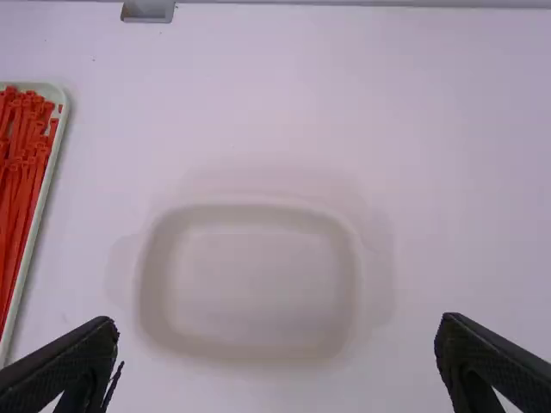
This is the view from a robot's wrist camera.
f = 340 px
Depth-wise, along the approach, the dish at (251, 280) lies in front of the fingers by 18 centimeters.
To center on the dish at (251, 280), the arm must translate left.
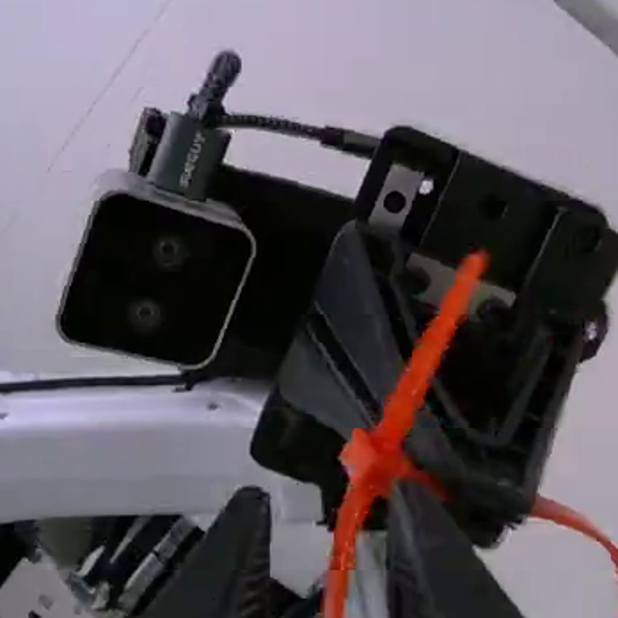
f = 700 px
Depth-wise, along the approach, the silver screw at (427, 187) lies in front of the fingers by 11 centimeters.
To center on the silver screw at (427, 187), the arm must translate right.
